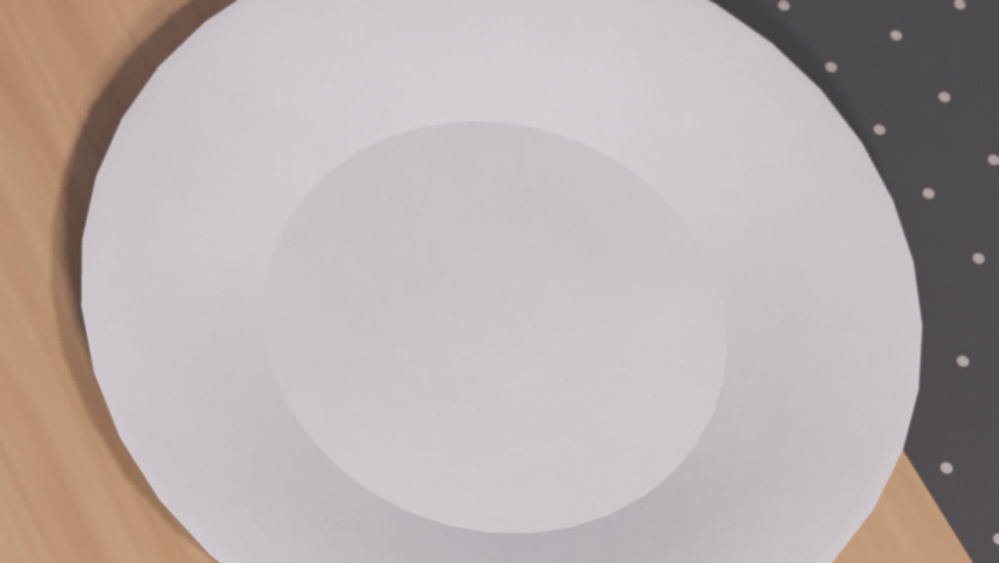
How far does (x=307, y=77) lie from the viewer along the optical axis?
0.628 m

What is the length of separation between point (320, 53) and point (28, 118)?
0.061 metres

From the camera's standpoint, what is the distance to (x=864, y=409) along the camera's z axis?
60.4 centimetres

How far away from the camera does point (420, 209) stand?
0.626 metres

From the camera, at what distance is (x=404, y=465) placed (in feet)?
1.959

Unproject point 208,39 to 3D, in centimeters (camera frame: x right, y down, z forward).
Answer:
(-5.9, -4.9, 62.1)

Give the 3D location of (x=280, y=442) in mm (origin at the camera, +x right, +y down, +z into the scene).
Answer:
(-42, 31, 592)

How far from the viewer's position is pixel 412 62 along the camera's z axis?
25.05 inches

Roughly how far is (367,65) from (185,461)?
0.333 ft

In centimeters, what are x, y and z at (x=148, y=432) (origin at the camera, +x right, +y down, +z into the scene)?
(-6.6, 2.8, 57.7)

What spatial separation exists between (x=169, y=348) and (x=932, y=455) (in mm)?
155

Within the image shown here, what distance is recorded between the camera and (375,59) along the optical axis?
63.4 centimetres

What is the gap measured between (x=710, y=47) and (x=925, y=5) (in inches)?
2.44

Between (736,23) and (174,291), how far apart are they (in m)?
0.133

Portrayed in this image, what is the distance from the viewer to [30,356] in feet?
1.972

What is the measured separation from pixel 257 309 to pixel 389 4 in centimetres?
7.3

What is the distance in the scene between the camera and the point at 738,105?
2.093ft

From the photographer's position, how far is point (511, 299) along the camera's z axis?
2.030 ft
